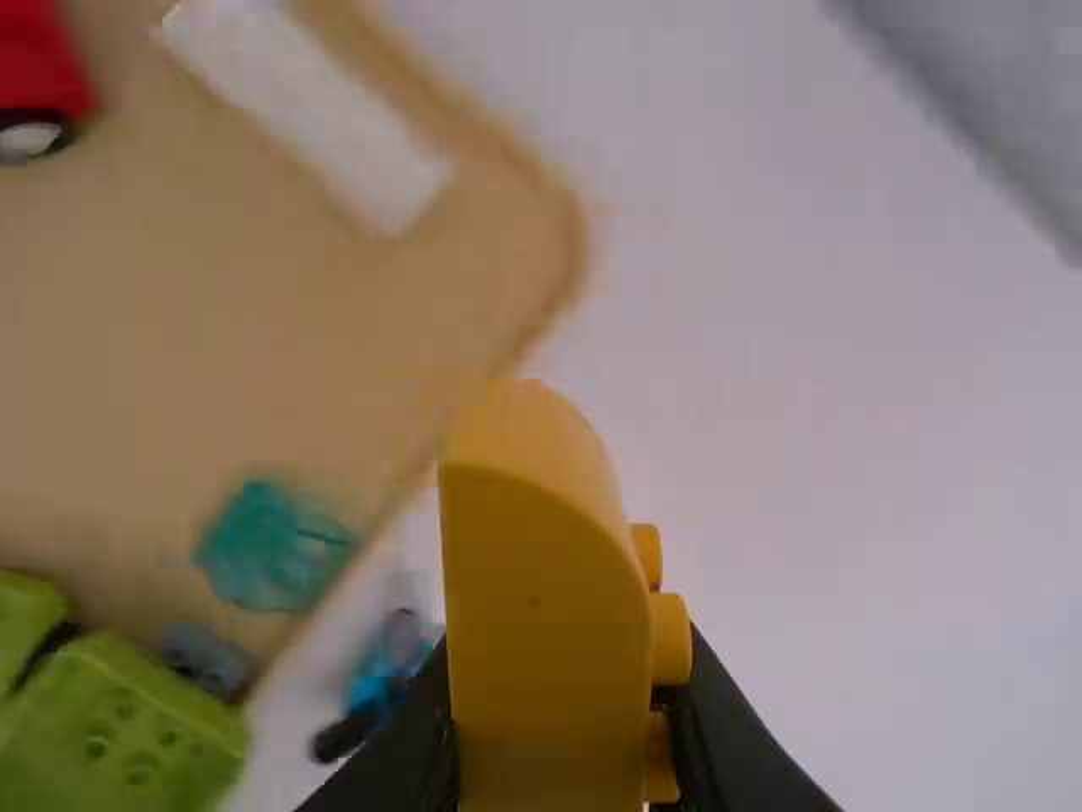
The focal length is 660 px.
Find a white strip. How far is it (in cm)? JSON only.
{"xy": [320, 120], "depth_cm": 21.5}
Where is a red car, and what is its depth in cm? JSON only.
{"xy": [32, 75], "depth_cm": 18.6}
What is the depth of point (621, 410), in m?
0.25
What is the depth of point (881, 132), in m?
0.26
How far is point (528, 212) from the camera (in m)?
0.24
